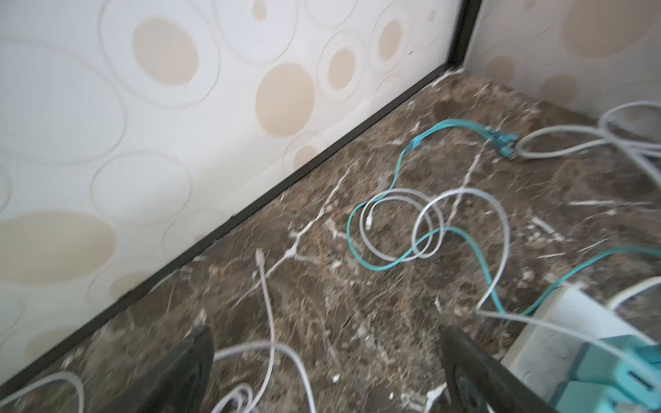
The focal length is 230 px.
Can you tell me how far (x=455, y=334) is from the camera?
0.279 ft

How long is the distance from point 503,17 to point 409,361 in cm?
59.3

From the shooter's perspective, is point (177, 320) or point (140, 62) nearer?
point (140, 62)

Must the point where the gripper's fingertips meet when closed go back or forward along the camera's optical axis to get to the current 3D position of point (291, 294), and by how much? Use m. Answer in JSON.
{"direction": "forward", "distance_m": 0.203}

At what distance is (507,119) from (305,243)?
1.296 ft

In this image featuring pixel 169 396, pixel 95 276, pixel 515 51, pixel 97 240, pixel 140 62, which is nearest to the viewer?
pixel 169 396

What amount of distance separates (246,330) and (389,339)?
0.17 meters

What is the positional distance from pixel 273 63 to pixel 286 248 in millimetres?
237

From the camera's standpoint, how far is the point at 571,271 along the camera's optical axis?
246 millimetres

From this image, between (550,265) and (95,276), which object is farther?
(95,276)

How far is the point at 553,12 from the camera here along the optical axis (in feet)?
1.29

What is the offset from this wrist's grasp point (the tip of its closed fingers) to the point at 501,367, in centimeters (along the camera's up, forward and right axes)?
(0.6, -2.5, 5.3)

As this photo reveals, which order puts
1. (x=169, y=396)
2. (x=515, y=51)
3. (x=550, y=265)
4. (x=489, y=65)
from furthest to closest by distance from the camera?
(x=489, y=65) → (x=515, y=51) → (x=550, y=265) → (x=169, y=396)

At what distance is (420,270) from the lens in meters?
0.29

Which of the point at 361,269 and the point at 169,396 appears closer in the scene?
the point at 169,396

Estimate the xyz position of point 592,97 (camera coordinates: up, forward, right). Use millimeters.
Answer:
(183, 414, 476)

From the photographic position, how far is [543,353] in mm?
206

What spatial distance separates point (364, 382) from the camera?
238 mm

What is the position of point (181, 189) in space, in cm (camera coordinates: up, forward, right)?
(2.2, 32.8, -20.7)

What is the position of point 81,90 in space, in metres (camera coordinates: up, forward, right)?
(0.100, 0.214, -0.228)

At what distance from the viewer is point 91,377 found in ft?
0.92

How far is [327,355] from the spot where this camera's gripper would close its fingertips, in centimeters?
19.2

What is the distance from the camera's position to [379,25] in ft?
1.25

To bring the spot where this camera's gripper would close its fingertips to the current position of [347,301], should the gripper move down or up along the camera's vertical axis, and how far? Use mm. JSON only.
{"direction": "down", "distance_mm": 58}

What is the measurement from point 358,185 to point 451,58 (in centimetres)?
41.1

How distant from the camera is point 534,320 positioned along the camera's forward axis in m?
0.23

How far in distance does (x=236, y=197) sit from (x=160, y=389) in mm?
350
